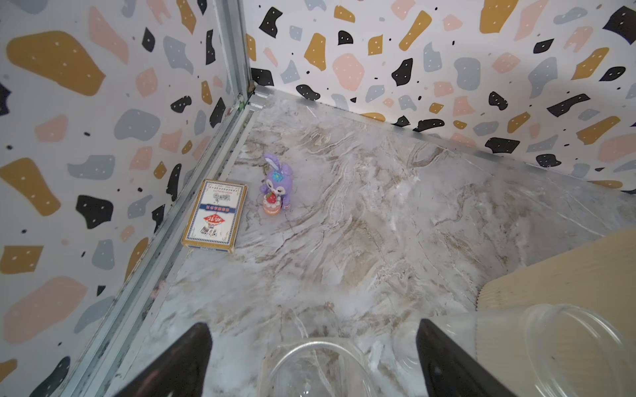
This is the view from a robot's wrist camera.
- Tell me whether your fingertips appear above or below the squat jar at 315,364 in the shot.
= Above
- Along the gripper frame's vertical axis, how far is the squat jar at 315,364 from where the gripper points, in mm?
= down: 167
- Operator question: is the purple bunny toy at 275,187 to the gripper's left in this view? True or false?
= True
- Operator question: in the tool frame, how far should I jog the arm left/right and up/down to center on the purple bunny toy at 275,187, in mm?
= left: 50, then down: 22
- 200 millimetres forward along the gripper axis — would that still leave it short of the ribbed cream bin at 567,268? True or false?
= False
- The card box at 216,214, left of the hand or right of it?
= left
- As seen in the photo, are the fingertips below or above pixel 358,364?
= Above
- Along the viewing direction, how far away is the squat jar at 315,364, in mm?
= 245
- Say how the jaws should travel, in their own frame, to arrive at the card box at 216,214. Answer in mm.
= left: 126, then down: 50, then forward: 190
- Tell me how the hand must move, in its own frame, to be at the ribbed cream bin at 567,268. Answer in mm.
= right: 228, then down: 48, then forward: 93
